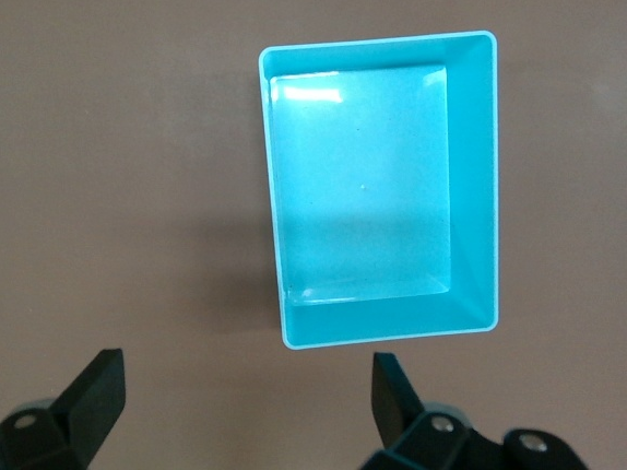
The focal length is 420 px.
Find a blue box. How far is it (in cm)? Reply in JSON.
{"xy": [382, 126], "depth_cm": 53.0}
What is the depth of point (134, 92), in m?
0.518
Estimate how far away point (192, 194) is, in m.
0.536
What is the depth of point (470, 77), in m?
0.472
